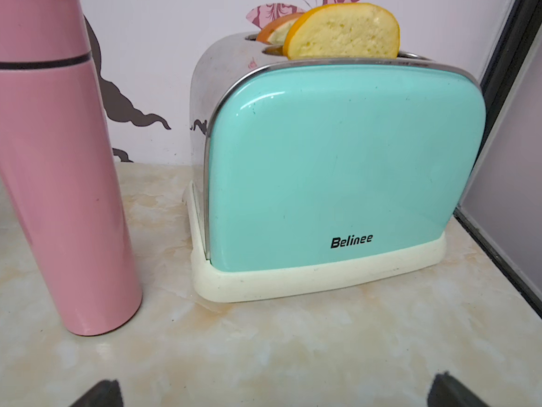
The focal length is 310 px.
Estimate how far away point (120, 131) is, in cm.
49.6
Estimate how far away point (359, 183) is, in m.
0.253
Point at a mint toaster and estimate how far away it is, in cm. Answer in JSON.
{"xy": [334, 147], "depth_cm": 23.4}
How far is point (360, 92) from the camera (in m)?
0.218
